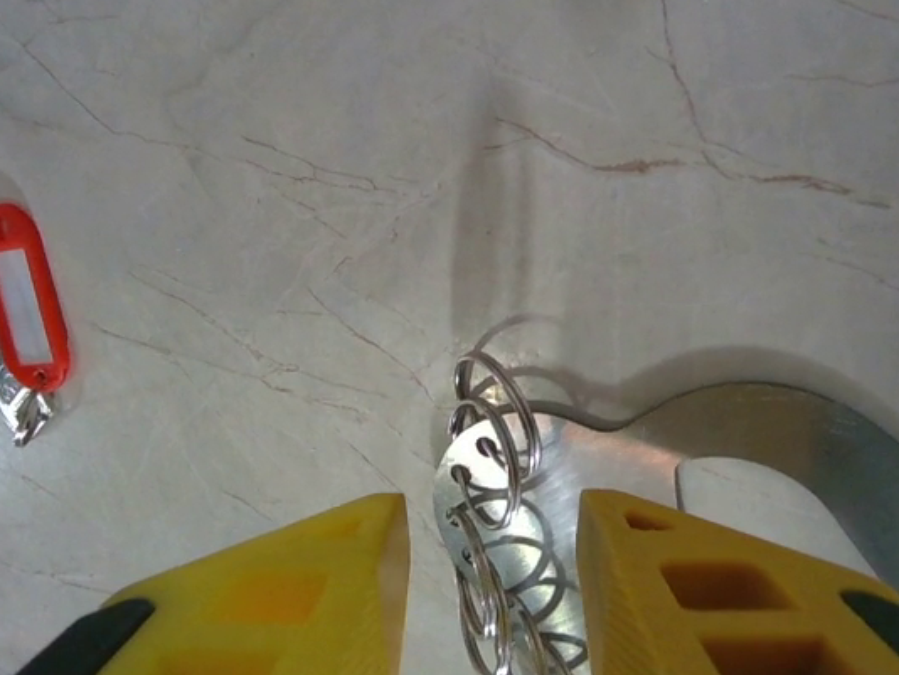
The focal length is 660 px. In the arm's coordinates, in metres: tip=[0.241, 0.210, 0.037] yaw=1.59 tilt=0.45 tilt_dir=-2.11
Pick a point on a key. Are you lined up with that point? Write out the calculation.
Key: at (21, 295)
Going straight down, the gripper lands at: (549, 443)
Gap right in the image ≈ -0.138 m
Gap up in the image ≈ 0.017 m
Image right, in the arm's axes = (cos(yaw), sin(yaw)) = (cos(1.59), sin(1.59)) = (-0.019, 1.000)
Image up, in the arm's axes = (-sin(yaw), cos(yaw)) = (-1.000, -0.019)
Move = gap right × image right + gap up × image up = -0.138 × (-0.019, 1.000) + 0.017 × (-1.000, -0.019) = (-0.014, -0.138) m
New position = tip + move = (0.241, 0.210) + (-0.014, -0.138) = (0.227, 0.072) m
Distance to move = √((-0.014)² + (-0.138)²) = 0.139 m
Lined up (within 0.02 m)? 0.139 ≥ 0.02, so no
